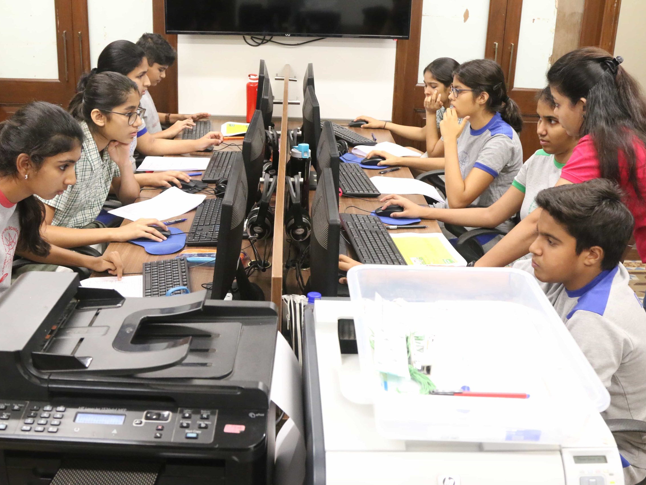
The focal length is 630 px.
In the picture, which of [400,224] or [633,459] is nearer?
[633,459]

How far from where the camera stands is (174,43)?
12.9 ft

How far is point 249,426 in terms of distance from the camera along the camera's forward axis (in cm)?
91

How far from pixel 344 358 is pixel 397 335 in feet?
0.37

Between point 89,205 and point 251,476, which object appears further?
point 89,205

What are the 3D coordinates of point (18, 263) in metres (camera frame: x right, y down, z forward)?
(-0.96, 0.07, 1.98)

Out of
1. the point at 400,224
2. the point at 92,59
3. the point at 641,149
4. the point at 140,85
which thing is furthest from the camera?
the point at 92,59

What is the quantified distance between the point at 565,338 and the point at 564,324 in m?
0.29

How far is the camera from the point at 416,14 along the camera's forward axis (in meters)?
4.02

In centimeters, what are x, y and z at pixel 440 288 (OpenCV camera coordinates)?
(23, 9, 122)

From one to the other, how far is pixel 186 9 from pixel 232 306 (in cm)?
317

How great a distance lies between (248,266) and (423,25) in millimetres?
2761

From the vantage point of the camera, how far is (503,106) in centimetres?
274

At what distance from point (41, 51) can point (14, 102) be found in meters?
0.38

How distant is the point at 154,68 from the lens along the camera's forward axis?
3266 millimetres

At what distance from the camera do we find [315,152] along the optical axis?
7.99 ft

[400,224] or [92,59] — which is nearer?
[400,224]

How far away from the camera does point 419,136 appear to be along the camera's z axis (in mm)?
3751

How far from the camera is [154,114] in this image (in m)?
3.46

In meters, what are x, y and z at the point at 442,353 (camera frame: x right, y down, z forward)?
(0.19, 0.18, 1.01)

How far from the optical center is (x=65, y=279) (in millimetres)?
1077

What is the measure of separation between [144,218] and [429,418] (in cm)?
152

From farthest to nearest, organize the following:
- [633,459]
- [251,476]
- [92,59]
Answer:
1. [92,59]
2. [633,459]
3. [251,476]
